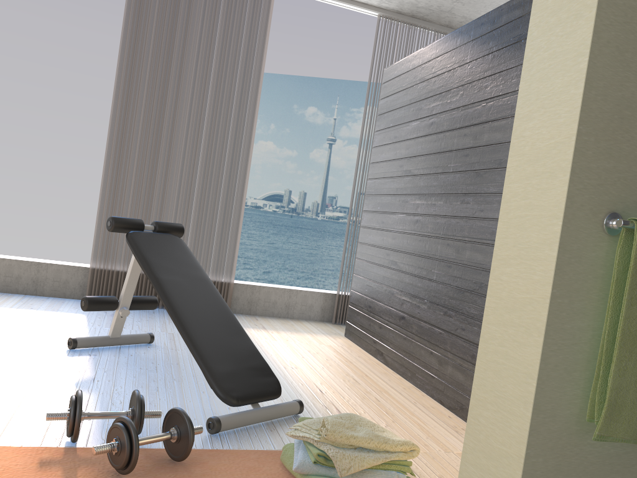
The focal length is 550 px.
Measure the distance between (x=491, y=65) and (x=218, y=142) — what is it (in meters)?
2.32

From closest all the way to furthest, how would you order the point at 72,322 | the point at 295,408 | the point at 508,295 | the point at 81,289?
the point at 508,295 → the point at 295,408 → the point at 72,322 → the point at 81,289

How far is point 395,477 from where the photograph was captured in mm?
1759

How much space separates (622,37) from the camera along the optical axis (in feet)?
3.46

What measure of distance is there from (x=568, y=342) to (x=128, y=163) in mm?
3860

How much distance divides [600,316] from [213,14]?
4.07 meters

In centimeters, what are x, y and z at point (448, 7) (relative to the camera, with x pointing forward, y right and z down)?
(453, 106, -190)

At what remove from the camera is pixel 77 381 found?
249cm

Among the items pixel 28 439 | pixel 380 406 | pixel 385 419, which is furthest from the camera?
pixel 380 406

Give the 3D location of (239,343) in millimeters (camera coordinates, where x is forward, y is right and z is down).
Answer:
(2547, -363, 481)

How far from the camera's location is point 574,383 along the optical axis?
108cm

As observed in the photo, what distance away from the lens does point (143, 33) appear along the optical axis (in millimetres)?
4233

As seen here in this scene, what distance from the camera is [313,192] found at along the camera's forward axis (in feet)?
113

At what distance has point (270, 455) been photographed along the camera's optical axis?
2.02m

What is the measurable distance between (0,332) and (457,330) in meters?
2.52

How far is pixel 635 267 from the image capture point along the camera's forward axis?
1022 millimetres

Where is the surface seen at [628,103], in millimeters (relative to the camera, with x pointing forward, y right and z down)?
(1070, 602, -264)

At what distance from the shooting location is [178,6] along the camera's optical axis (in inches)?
169

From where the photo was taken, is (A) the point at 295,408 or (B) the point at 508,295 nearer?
(B) the point at 508,295

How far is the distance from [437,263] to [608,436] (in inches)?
84.9

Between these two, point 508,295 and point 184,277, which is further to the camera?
point 184,277

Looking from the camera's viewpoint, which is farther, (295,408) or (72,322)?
(72,322)

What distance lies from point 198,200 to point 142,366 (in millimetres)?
1866
